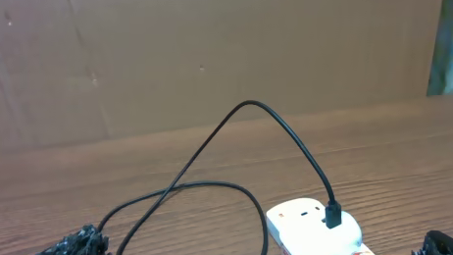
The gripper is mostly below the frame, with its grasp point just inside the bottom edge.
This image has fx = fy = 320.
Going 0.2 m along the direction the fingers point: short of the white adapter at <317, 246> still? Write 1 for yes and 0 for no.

0

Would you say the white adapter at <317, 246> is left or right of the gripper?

I'm going with right.

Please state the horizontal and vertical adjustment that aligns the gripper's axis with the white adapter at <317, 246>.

The gripper should go 0.040 m right and 0.128 m down.

